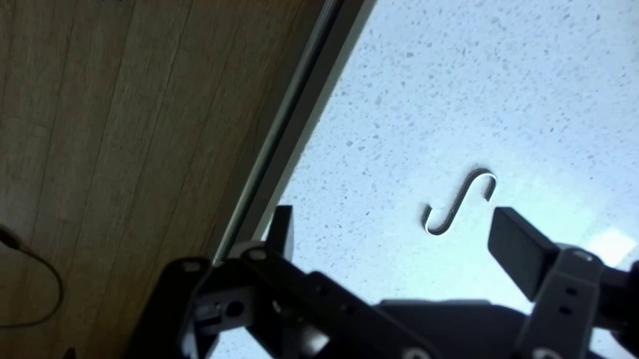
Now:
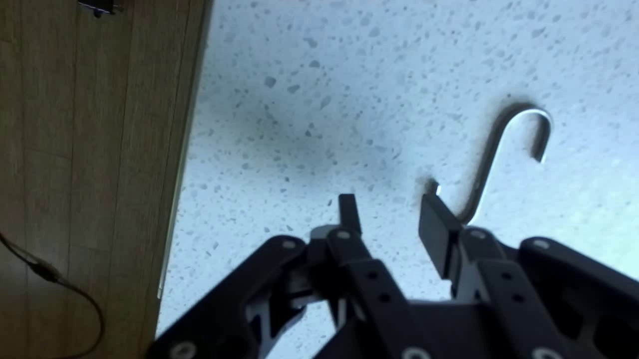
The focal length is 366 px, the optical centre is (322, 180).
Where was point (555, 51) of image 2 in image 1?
[503, 144]
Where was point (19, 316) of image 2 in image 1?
out of view
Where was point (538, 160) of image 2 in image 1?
[487, 200]
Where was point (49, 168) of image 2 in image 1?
[26, 136]
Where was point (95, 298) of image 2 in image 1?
[57, 268]
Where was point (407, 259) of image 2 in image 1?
[405, 250]
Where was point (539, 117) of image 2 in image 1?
[491, 178]
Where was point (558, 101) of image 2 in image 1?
[501, 170]
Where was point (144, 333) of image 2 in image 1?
[104, 305]
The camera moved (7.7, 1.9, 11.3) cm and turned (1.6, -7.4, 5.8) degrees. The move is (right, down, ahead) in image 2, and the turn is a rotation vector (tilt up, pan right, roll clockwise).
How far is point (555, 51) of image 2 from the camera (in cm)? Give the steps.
In image 1: (503, 144)
Lens distortion: small
With the camera's turn undone = (503, 144) rotated by (-1.6, 7.4, -5.8) degrees = (561, 130)
Disparity in y = 130 - 51 = 79 px
Pixels from centre = 130 - 180 = -50 px
Depth = (focal length * move down - pixels from centre * move ahead) / disparity = (366 * 1.9 - (-50) * 11.3) / 79 = (695.4 - (-565)) / 79 = 1260.4 / 79 = 16.0 cm
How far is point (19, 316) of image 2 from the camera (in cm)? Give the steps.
In image 1: out of view, so can't triangulate
Depth ~ 138.6 cm
